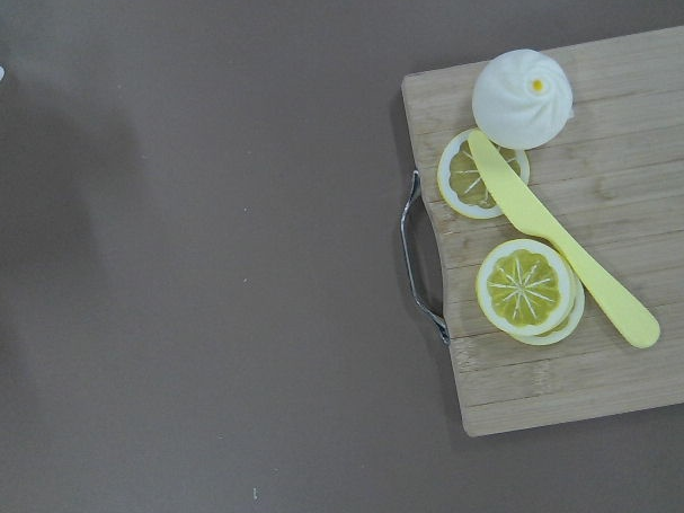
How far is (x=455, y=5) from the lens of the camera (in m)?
0.357

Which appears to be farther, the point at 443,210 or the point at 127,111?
the point at 127,111

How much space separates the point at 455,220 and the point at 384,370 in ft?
0.365

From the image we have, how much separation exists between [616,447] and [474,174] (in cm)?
20.5

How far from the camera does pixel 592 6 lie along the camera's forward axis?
0.353m

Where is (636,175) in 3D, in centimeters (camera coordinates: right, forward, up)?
(19.1, 34.0, 5.3)

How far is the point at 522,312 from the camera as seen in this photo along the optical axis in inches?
12.71

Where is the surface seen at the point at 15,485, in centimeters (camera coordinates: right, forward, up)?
(-22.8, 36.4, -16.0)

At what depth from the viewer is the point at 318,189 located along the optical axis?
35.9 centimetres

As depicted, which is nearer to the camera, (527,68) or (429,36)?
(527,68)

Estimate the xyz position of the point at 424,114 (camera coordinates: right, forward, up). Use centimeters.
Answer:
(5.4, 34.3, 9.3)

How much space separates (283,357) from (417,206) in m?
0.138

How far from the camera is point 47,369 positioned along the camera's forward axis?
0.364m

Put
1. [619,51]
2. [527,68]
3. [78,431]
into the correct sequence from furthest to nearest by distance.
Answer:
[78,431], [619,51], [527,68]

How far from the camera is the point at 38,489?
36.3cm

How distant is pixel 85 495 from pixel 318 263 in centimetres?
22.8

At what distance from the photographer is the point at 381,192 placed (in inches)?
14.07

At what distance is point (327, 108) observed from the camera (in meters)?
0.359

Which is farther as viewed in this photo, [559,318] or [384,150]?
[384,150]

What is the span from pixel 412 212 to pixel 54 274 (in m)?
0.252

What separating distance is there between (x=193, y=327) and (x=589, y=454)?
0.281 metres

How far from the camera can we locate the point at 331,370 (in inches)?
14.06

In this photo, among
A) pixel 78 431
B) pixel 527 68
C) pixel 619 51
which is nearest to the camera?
pixel 527 68
